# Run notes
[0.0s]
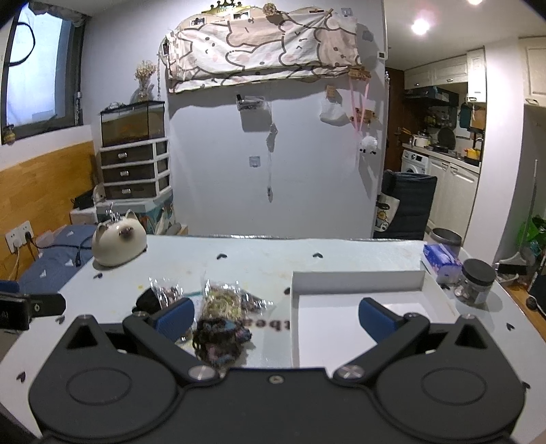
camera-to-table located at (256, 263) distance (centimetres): 64.4
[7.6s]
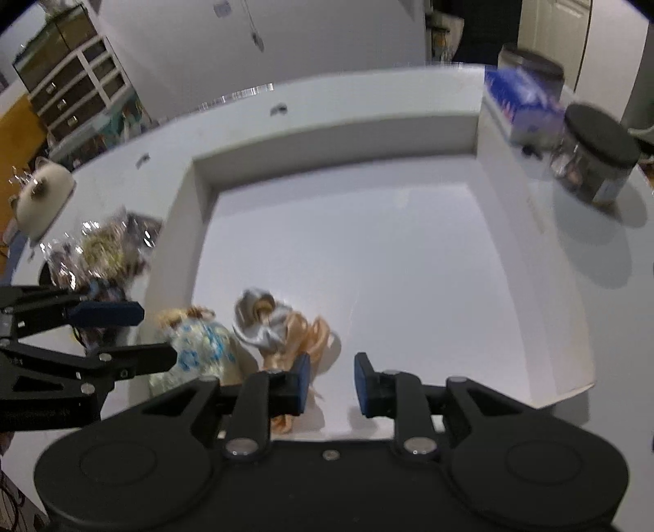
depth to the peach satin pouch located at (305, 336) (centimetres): 20.5
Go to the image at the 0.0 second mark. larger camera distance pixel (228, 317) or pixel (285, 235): pixel (285, 235)
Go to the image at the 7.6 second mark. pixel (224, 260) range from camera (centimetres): 28.1
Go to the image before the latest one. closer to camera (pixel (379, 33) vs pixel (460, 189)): pixel (379, 33)
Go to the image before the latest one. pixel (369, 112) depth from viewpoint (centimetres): 110.3
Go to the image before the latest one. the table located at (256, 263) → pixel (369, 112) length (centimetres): 97.3
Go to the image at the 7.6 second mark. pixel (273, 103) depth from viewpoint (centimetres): 41.4
